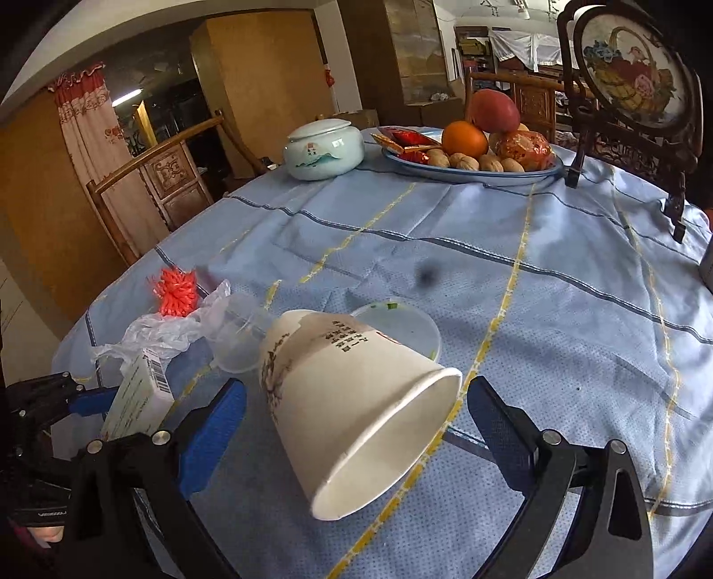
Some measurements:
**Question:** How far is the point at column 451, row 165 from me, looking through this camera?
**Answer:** Somewhere near 32.8 cm.

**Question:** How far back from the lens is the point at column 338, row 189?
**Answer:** The depth is 36.5 cm.

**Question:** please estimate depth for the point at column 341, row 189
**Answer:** About 36.2 cm.

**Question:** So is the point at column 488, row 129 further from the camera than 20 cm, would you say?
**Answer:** yes

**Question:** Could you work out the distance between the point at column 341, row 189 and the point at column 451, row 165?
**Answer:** Roughly 15.9 cm.

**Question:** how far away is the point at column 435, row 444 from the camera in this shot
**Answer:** Around 12.1 cm.

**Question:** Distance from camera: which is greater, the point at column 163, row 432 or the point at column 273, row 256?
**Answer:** The point at column 273, row 256 is further away.

